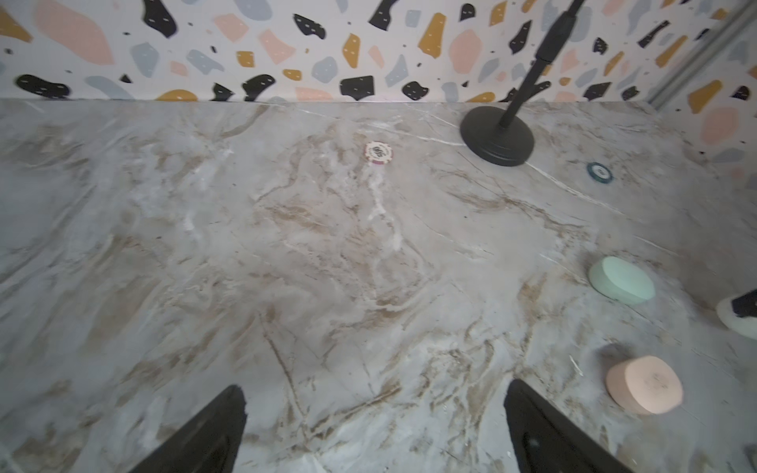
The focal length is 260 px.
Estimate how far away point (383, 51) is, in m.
0.390
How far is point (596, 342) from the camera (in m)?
0.277
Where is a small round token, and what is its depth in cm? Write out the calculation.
Location: (597, 170)
Edges: (587, 166), (612, 179)
Size in pixels = √((612 − 587)² + (179 − 166)²) = 28 px
Real size ≈ 4.2 cm
Depth = focal length × real size ÷ size in pixels = 260 × 4.2 ÷ 28 = 39.0 cm
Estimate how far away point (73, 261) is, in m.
0.238
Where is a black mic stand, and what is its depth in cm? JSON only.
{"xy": [498, 136], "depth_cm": 39.2}
